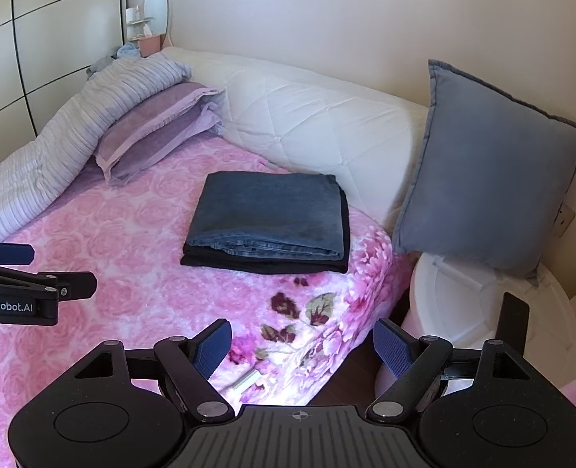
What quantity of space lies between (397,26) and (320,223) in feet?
2.428

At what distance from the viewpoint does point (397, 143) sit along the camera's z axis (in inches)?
30.94

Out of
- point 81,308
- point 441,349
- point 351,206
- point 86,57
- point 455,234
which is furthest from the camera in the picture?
point 86,57

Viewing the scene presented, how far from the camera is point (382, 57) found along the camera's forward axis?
2.827 feet

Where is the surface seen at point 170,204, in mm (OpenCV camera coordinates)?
(-353, -92, 839)

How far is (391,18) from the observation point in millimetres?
763

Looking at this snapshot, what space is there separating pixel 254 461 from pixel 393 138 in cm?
87.3

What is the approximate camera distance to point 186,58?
49.75 inches

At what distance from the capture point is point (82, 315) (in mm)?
549

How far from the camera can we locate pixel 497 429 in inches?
1.47

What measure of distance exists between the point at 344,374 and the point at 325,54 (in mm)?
1237

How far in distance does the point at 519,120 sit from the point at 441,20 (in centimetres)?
42.7

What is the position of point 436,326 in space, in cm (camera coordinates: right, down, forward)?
(35.8, 22.0, 62.1)

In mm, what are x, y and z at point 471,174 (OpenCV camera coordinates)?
(467, -159, 637)

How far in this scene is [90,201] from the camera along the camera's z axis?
33.04 inches

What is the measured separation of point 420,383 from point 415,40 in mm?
1047

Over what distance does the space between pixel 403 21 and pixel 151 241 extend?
104.9 centimetres

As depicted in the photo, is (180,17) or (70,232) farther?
(180,17)

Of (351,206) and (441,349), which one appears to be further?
(351,206)

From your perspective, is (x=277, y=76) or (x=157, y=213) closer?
(x=157, y=213)

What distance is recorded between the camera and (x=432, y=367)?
0.066 m

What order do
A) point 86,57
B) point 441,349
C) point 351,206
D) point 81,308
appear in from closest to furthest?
point 441,349
point 81,308
point 351,206
point 86,57

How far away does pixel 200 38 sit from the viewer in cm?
140.1
